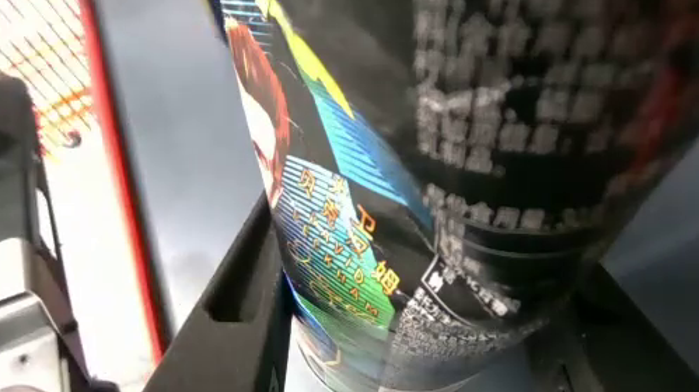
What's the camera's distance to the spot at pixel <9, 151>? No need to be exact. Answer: roughly 43 cm
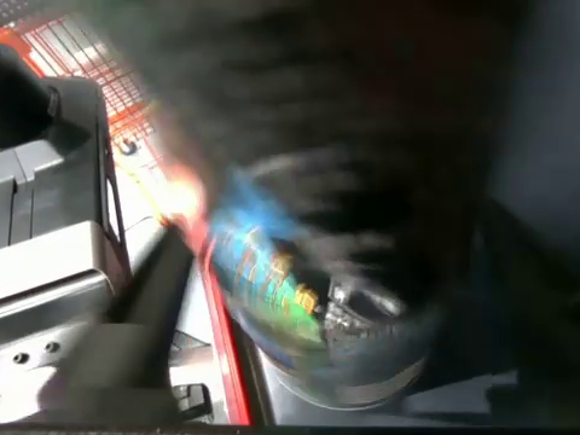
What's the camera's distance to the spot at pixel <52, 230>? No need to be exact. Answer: roughly 36 cm
